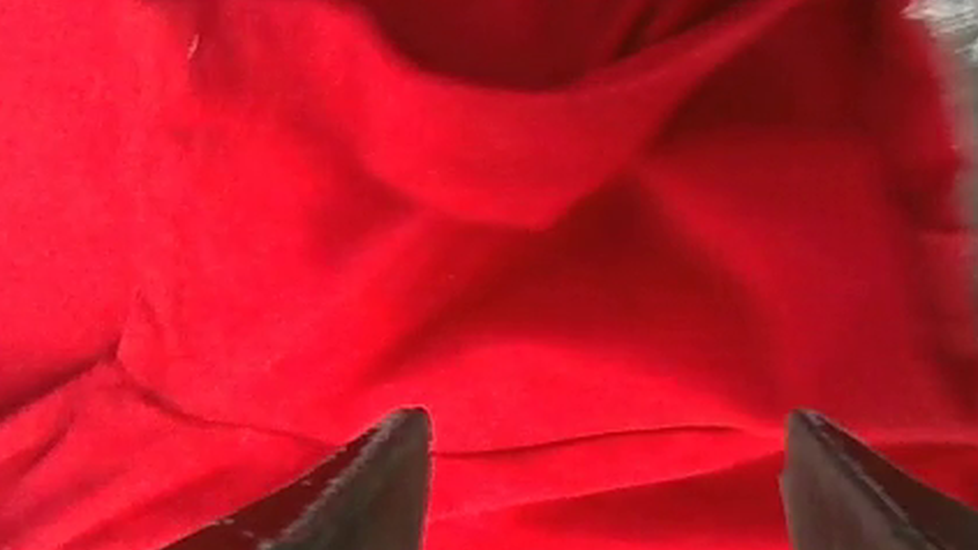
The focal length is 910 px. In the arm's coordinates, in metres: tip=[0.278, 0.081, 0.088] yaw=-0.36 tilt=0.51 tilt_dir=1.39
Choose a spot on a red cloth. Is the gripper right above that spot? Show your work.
Red cloth: pixel (322, 88)
Going straight down, the gripper lands at: (629, 312)
Offset right in the image: about -0.070 m
Offset up in the image: about 0.046 m
Image right, in the arm's axes = (cos(yaw), sin(yaw)) = (cos(-0.36), sin(-0.36)) = (0.936, -0.352)
Image up, in the arm's axes = (-sin(yaw), cos(yaw)) = (0.352, 0.936)
Move = offset right * image right + offset up * image up = -0.070 * (0.936, -0.352) + 0.046 * (0.352, 0.936) = (-0.049, 0.068) m
Goal = tip + move = (0.278, 0.081) + (-0.049, 0.068) = (0.229, 0.149) m
Length of the move = sqrt((-0.049)^2 + 0.068^2) = 0.084 m
Lined up (within 0.02 m)? 0.084 >= 0.02, so no
